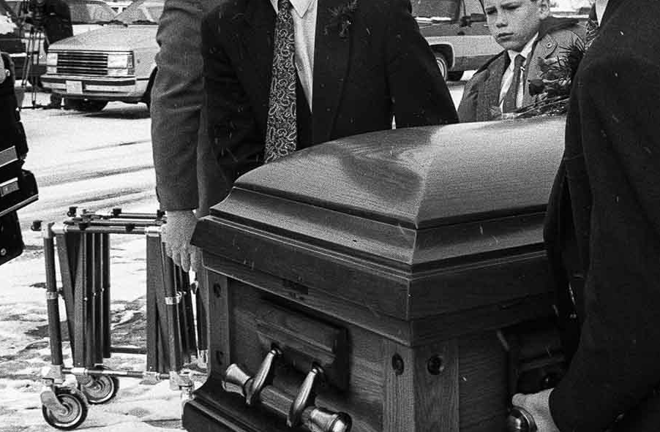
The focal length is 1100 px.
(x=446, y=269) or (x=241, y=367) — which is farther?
(x=241, y=367)

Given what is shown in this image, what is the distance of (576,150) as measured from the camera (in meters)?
1.54

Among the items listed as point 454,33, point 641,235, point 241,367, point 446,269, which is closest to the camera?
point 641,235

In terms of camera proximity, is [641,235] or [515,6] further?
[515,6]

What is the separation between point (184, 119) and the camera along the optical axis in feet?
11.4

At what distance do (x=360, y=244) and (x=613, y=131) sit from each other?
23.5 inches

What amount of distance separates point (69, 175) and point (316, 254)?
791cm

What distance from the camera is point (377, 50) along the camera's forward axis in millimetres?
2845

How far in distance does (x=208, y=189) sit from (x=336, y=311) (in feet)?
4.76

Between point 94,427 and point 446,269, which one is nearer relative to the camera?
point 446,269

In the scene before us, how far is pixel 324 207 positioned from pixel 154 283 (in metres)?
2.24

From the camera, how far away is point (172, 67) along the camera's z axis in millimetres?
3468

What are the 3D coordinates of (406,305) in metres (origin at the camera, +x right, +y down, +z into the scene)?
(0.12, 0.14, 1.76)

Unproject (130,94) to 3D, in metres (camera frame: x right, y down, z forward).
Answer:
(-2.48, -1.53, 14.27)

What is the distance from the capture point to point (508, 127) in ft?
7.61

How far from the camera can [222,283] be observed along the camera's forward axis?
7.79ft

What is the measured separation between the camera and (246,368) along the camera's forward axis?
232 centimetres

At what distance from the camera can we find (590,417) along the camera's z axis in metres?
1.59

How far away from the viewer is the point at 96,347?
4449mm

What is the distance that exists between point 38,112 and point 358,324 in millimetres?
13774

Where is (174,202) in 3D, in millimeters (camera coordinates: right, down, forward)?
(-470, -44, 3471)

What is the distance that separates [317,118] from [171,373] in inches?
70.2

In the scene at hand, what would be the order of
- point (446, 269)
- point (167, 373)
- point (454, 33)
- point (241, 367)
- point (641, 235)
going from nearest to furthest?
point (641, 235) < point (446, 269) < point (241, 367) < point (167, 373) < point (454, 33)
